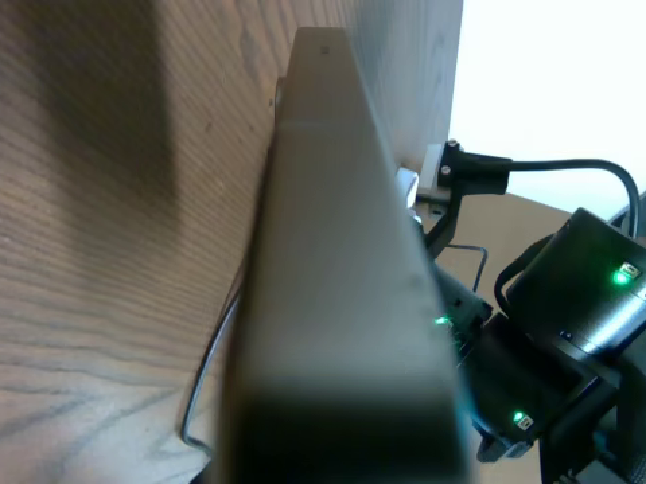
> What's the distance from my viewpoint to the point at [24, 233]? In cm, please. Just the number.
14.8
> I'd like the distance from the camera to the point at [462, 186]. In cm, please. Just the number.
30.0
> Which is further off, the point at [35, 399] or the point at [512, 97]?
point at [512, 97]
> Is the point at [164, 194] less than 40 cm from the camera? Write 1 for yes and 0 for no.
1
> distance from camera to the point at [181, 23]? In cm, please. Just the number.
17.2
